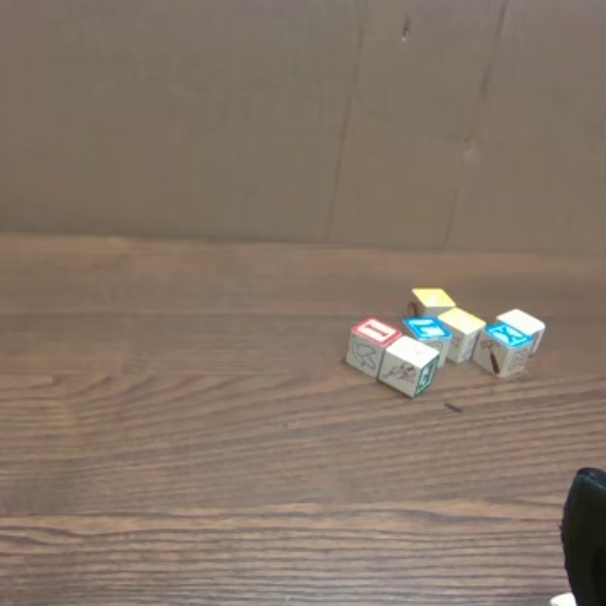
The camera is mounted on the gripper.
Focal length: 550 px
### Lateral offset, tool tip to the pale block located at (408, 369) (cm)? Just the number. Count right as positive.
10.0

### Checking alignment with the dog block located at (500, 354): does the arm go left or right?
right

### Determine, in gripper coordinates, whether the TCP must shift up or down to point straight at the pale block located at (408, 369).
down

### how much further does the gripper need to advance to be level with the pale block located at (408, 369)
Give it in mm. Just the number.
262

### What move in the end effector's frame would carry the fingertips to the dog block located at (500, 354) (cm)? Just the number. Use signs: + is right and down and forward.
[18.2, 15.2, 29.8]

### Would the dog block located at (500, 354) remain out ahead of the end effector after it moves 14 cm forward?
yes

